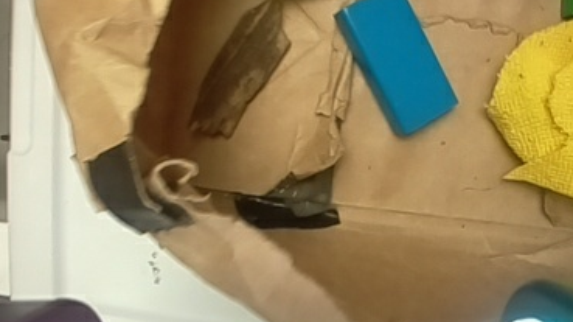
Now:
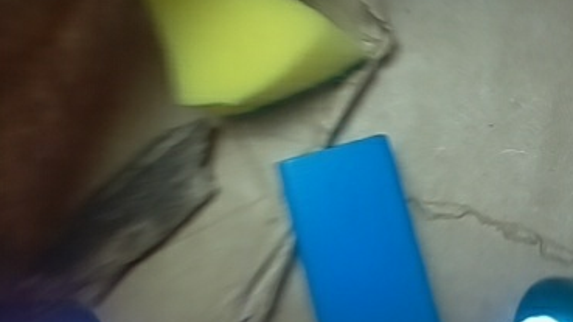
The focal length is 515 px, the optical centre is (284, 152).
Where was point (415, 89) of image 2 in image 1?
out of view
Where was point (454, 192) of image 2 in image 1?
[436, 7]
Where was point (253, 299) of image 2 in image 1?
[337, 99]
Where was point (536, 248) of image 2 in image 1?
[488, 29]
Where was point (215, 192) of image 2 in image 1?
[290, 42]
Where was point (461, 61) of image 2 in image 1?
out of view
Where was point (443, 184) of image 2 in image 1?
[429, 4]
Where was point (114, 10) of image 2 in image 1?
out of view
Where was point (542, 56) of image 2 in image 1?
out of view
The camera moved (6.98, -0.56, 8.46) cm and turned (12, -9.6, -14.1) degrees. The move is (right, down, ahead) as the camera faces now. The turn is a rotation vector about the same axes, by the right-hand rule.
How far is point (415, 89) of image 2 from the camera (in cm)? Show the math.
Match in image 1: out of view, so can't triangulate
Depth ~ 14.7 cm
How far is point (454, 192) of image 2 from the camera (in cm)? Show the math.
Match in image 1: (436, 7)
Lens distortion: small
Corrected for the turn = (436, 7) rotated by (-12, 9.6, 14.1) degrees = (548, 165)
Shift in x = 548 - 454 = 94 px
Pixels from centre = 548 - 284 = 264 px
Depth = (focal length * move right - pixels from centre * move ahead) / shift = (515 * 6.98 - 264 * 8.46) / 94 = (3594.7 - 2233.44) / 94 = 1361.26 / 94 = 14.5 cm
